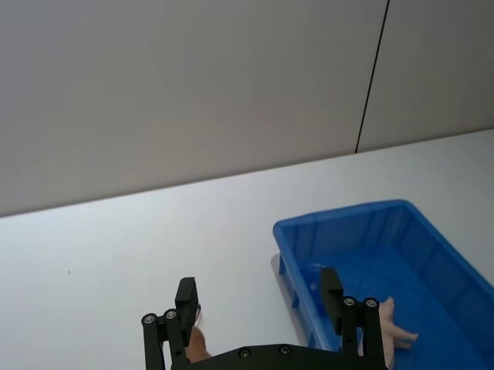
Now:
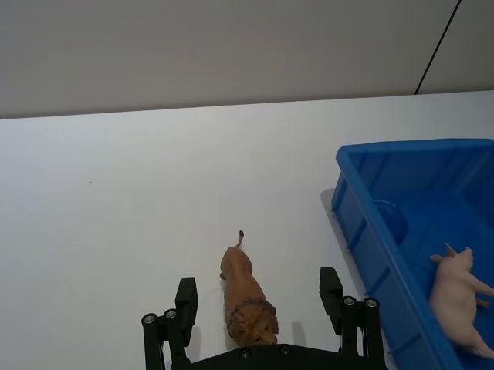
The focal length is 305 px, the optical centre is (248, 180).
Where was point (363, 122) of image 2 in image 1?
[308, 186]
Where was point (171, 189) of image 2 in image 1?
[139, 269]
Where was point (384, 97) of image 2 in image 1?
[328, 159]
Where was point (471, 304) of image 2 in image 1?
[389, 349]
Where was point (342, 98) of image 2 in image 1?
[291, 164]
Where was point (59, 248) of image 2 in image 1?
[37, 339]
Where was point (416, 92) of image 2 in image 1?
[356, 151]
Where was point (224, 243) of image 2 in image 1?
hidden
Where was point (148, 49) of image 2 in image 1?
[115, 147]
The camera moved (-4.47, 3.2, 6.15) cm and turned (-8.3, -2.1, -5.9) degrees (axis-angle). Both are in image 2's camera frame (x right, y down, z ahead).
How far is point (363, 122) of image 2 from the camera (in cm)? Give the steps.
Match in image 1: (308, 186)
Lens distortion: small
Without the rotation = (308, 186) rotated by (8.3, 2.1, 5.9) degrees = (321, 148)
Parallax in x = 321 - 363 = -42 px
Pixels from centre = 321 - 248 = 73 px
Depth = (focal length * move right - pixels from centre * move ahead) / parallax = (305 * (-4.47) - 73 * 6.15) / (-42) = (-1363.35 - 448.95) / (-42) = -1812.3 / (-42) = 43.1 cm
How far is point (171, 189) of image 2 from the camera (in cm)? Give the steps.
Match in image 1: (139, 269)
Lens distortion: small
Without the rotation = (139, 269) rotated by (8.3, 2.1, 5.9) degrees = (148, 211)
Parallax in x = 148 - 171 = -23 px
Pixels from centre = 148 - 248 = -100 px
Depth = (focal length * move right - pixels from centre * move ahead) / parallax = (305 * (-4.47) - (-100) * 6.15) / (-23) = (-1363.35 - (-615)) / (-23) = -748.35 / (-23) = 32.5 cm
